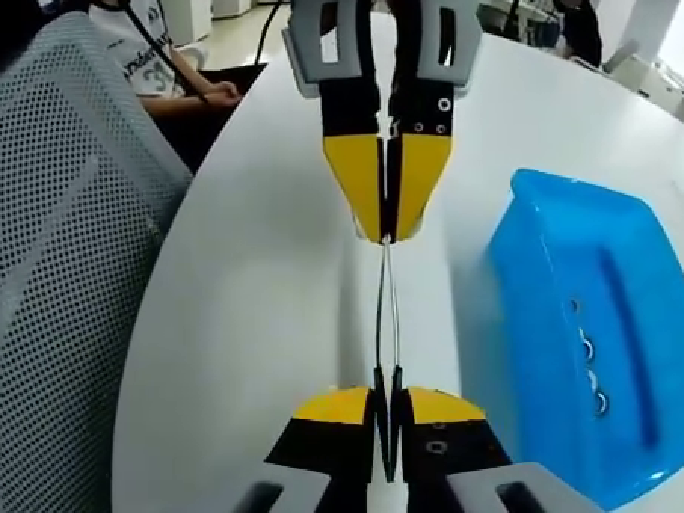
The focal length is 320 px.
Between point (234, 0) and the tweezers seen at (390, 308), how far is it? Answer: 4.31 meters.
Between point (651, 317) and point (511, 0), how far is it? Answer: 2.23 meters.
Between point (231, 141) and point (580, 252), how far is it? Answer: 0.28 meters.
Between point (618, 387) and point (298, 3), how far is it? Answer: 0.25 meters.
Where along the depth axis is point (298, 3), counting from the camera? Answer: 0.09 meters.
Point (511, 0): how much farther than the tweezers seen at (390, 308)? Answer: 1.18 meters.
